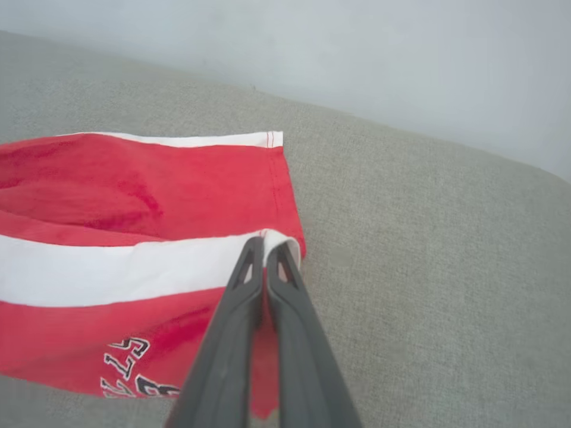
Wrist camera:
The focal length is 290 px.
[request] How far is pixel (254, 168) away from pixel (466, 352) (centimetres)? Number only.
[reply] 24.4
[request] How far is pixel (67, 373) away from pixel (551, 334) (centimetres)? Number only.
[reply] 35.9
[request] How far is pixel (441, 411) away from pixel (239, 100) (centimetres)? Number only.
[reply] 37.6
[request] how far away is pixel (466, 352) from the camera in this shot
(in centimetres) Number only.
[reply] 21.8
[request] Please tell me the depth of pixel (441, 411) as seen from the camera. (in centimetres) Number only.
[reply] 19.3
